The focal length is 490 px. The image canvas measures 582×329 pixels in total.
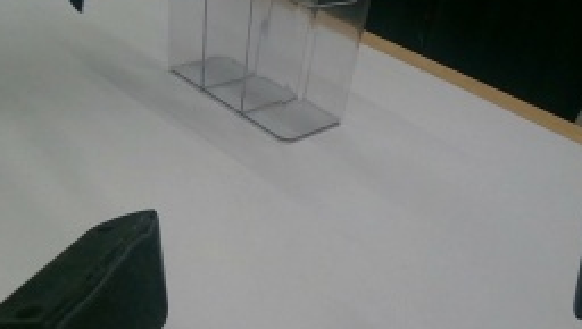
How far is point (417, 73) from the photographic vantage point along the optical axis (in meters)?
0.460

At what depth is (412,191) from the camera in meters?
0.289

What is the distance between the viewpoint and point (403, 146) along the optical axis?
336 millimetres

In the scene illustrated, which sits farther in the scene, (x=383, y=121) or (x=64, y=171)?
(x=383, y=121)

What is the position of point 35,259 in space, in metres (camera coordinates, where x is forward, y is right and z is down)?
(0.204, -0.103, 0.039)

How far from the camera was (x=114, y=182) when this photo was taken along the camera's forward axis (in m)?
0.255

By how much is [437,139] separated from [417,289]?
159 millimetres

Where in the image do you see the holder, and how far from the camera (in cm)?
(260, 32), 29.4 cm

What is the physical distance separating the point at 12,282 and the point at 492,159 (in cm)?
29.2

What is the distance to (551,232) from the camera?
27.6cm

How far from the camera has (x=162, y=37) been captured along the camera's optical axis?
427 mm

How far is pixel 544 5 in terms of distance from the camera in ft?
4.727

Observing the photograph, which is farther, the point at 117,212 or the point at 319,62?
the point at 319,62

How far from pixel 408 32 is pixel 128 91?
4.639 feet

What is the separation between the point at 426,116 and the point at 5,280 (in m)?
0.298

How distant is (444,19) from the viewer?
1.561 meters

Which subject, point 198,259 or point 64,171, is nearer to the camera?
point 198,259

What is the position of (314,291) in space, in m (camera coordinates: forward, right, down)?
(0.211, 0.011, 0.055)
